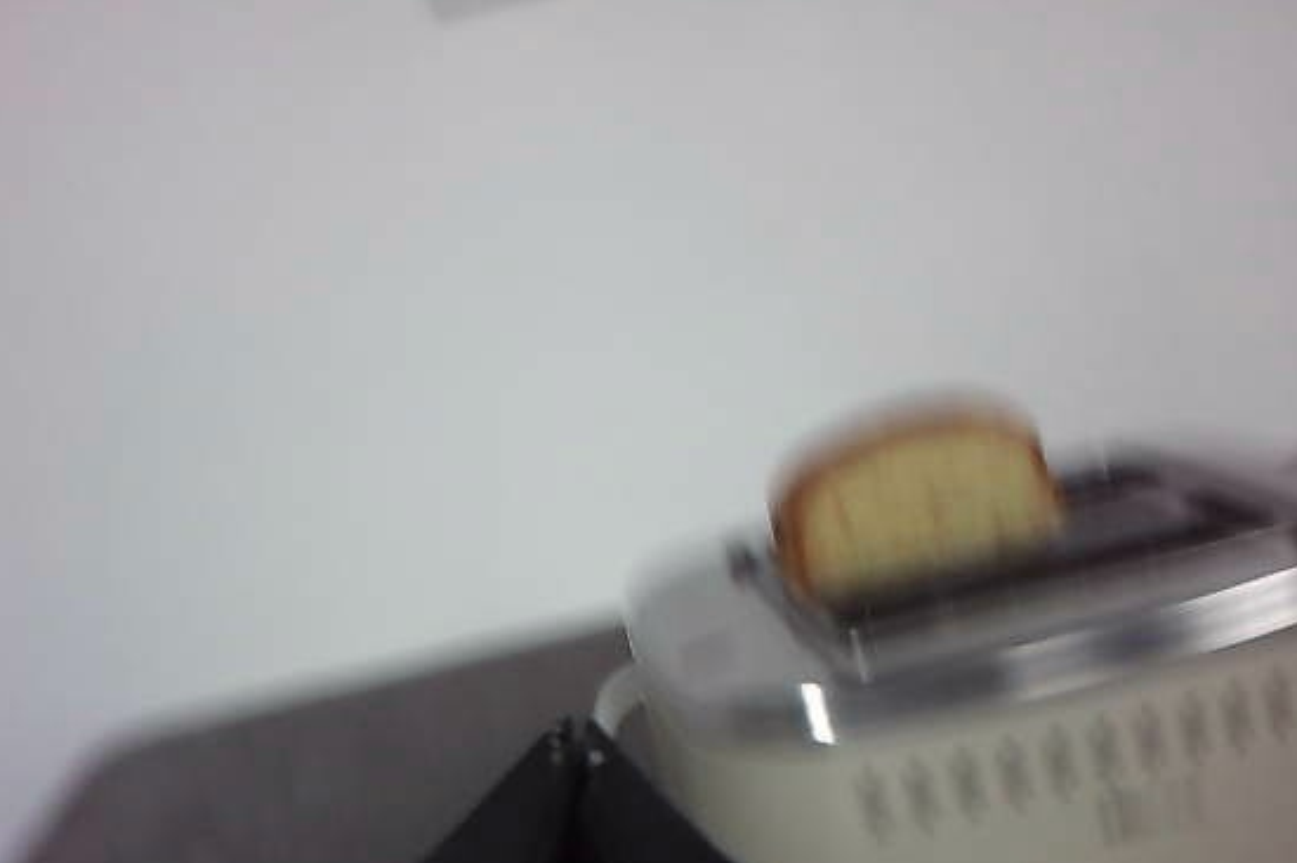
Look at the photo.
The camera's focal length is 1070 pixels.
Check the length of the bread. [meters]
0.097 m

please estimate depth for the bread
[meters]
0.376 m

